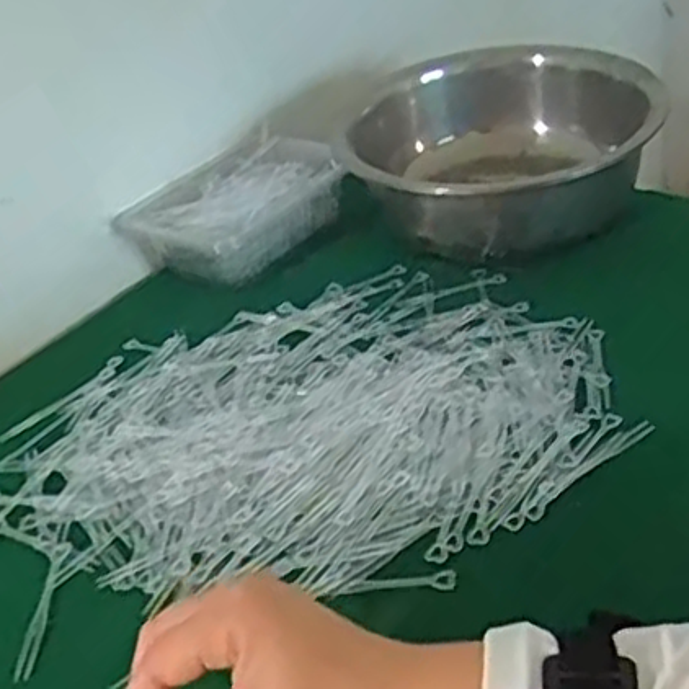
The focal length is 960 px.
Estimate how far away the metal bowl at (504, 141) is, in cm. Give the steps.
Endpoints: (339, 154), (669, 107)
True size ≈ 28.1 cm
Apparent size = sqrt((669 - 339)^2 + (154 - 107)^2) = 333 px
Distance from the camera = focal length * true size / apparent size = 960 * 28.1 / 333 = 81.0 cm
